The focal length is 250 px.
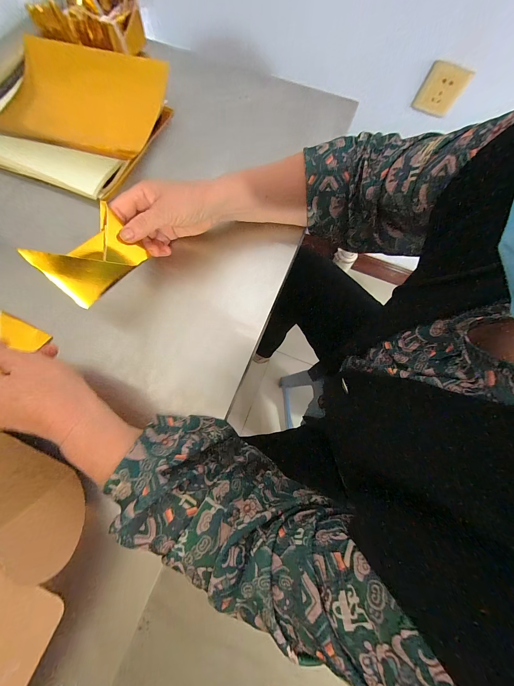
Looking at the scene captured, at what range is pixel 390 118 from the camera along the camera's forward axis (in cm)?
64.7

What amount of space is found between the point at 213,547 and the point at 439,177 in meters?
0.390

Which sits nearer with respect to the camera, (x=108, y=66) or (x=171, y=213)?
(x=171, y=213)

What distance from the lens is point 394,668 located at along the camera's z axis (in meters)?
0.123

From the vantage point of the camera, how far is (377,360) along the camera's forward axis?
29.8cm

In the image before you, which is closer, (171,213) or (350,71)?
(171,213)

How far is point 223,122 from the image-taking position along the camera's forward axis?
0.456 metres

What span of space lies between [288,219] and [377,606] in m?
0.389

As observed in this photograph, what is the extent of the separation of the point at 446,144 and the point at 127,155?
38.5 cm

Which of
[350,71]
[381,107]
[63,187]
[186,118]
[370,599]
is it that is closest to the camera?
[370,599]

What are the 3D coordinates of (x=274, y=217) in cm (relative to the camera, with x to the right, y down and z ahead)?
(2.5, -17.6, 35.6)

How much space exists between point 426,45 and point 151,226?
2.252ft

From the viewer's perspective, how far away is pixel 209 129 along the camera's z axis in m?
0.459

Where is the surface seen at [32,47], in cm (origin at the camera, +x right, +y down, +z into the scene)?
(-32.6, -42.8, 36.8)

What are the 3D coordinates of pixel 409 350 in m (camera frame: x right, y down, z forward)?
(0.159, 0.008, 0.263)

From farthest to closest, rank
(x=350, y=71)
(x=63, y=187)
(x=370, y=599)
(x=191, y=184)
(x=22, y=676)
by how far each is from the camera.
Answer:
(x=350, y=71)
(x=63, y=187)
(x=191, y=184)
(x=22, y=676)
(x=370, y=599)

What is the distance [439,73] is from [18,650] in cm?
105.6

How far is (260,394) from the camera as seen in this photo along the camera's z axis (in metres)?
1.031

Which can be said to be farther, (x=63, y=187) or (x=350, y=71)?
(x=350, y=71)

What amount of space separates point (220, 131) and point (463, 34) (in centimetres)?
51.2

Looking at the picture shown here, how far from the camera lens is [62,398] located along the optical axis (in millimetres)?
220

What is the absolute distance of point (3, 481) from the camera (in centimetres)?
22.6

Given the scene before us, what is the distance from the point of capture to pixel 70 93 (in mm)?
392
